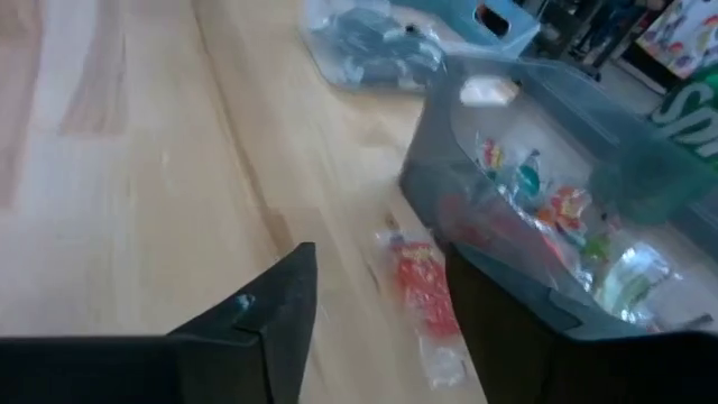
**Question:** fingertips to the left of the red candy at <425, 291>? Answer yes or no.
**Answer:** Yes

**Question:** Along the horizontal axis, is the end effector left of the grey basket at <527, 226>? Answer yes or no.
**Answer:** Yes

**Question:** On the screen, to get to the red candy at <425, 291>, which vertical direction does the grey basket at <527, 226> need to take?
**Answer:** down

